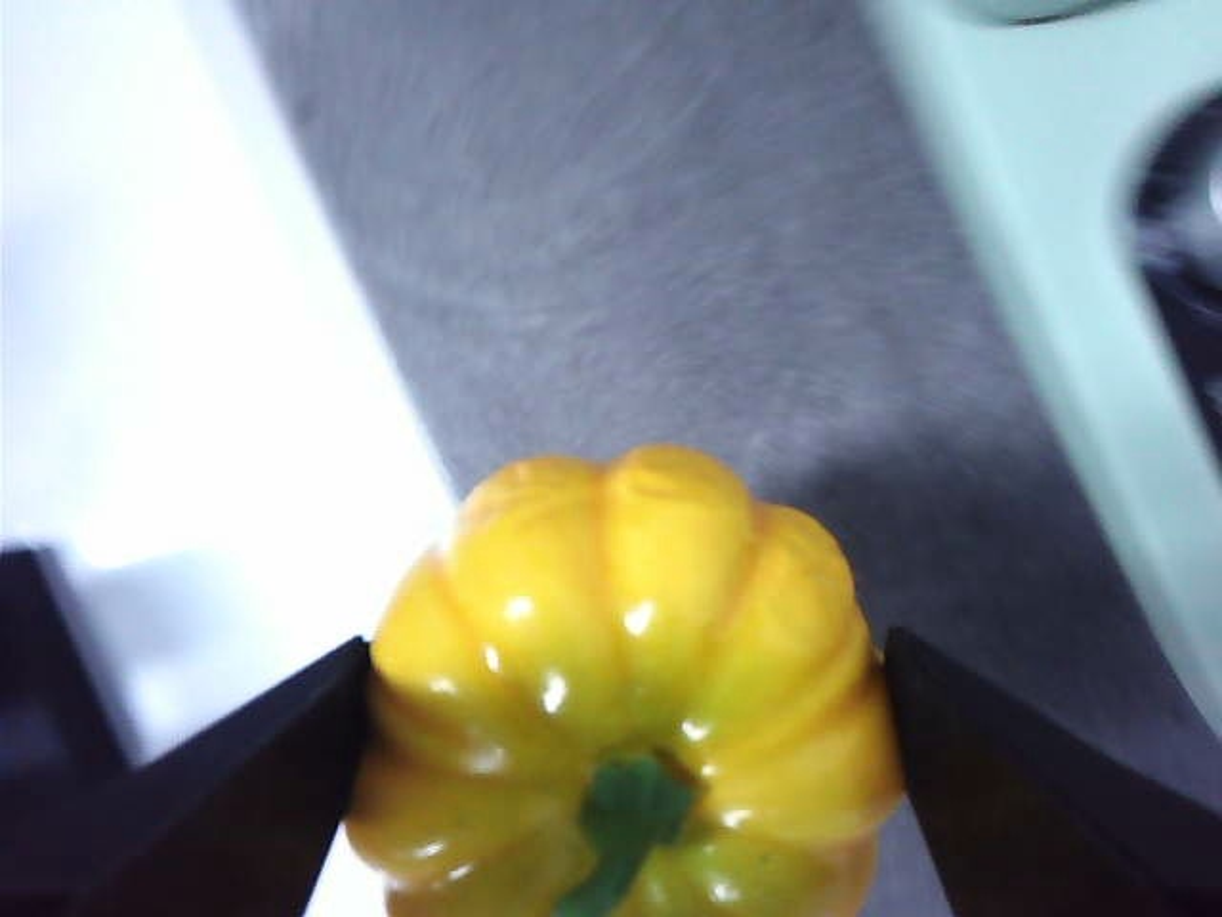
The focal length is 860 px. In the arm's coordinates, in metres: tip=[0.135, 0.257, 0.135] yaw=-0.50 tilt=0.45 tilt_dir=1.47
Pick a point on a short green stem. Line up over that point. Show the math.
Short green stem: at (629, 812)
Going straight down, the gripper lands at: (633, 662)
Offset right in the image ≈ 0.004 m
Offset up in the image ≈ -0.013 m
Image right, in the arm's axes = (cos(yaw), sin(yaw)) = (cos(-0.50), sin(-0.50)) = (0.878, -0.479)
Image up, in the arm's axes = (-sin(yaw), cos(yaw)) = (0.479, 0.878)
Move = offset right × image right + offset up × image up = 0.004 × (0.878, -0.479) + (-0.013) × (0.479, 0.878) = (-0.003, -0.013) m
Goal = tip + move = (0.135, 0.257) + (-0.003, -0.013) = (0.132, 0.244) m
Length of the move = √((-0.003)² + (-0.013)²) = 0.013 m
Already lined up (within 0.02 m)? 0.013 < 0.02, so yes
